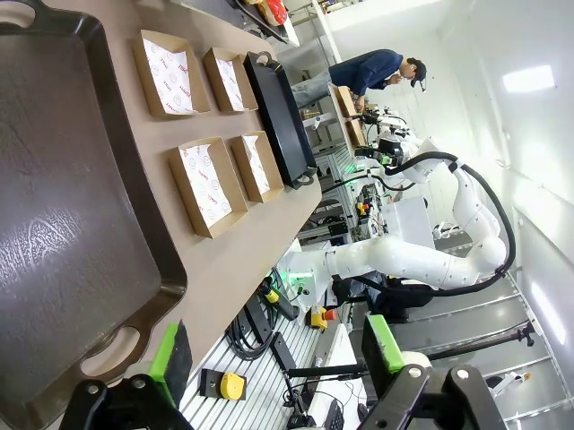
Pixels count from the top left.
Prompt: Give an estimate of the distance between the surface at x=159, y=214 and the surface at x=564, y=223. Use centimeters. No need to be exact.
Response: 339

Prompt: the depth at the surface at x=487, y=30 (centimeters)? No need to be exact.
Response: 270

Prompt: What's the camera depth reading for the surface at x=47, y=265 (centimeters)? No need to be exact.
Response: 24

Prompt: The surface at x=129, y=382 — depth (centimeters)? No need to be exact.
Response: 8

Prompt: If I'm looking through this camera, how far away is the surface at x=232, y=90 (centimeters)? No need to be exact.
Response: 68

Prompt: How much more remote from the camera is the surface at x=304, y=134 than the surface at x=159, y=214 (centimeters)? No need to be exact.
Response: 67

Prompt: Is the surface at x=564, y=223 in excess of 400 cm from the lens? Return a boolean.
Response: False

